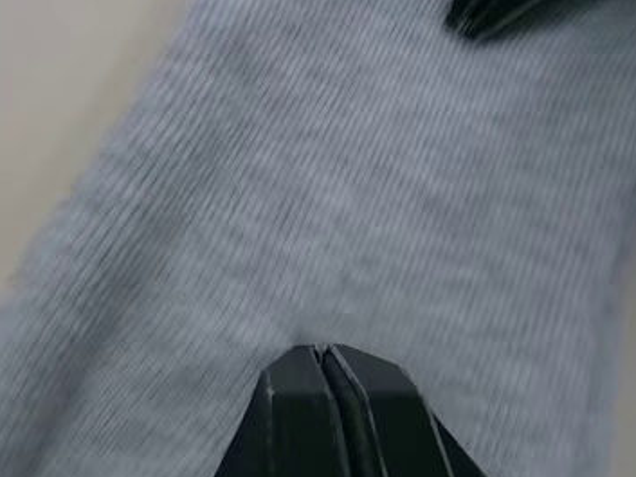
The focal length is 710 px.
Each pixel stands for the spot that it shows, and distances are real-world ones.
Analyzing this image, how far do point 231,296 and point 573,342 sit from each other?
0.046 metres

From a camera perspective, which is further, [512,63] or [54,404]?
[512,63]

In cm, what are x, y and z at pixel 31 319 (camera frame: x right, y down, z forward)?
(-3.5, 1.0, 8.2)

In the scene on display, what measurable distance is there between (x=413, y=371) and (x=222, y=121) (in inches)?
1.71

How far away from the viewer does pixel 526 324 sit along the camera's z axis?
9.7 centimetres

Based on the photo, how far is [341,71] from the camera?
0.110 metres

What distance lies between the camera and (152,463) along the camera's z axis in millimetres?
82

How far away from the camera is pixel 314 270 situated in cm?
9.7

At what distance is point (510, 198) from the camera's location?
104mm

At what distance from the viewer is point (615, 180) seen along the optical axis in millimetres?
107

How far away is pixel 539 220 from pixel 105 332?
0.202ft

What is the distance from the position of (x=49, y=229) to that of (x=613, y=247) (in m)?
0.077

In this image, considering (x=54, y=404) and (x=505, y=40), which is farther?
(x=505, y=40)

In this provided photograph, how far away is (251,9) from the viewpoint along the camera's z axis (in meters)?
0.109

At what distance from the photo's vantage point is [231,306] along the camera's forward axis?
0.094m

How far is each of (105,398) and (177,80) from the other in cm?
4.5

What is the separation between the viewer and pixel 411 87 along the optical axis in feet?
0.362

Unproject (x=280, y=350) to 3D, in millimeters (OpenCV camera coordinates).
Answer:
(-5, 15, 92)

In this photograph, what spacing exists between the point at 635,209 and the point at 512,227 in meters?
0.019

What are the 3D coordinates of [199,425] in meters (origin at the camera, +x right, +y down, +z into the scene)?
(-0.015, 0.023, 0.085)
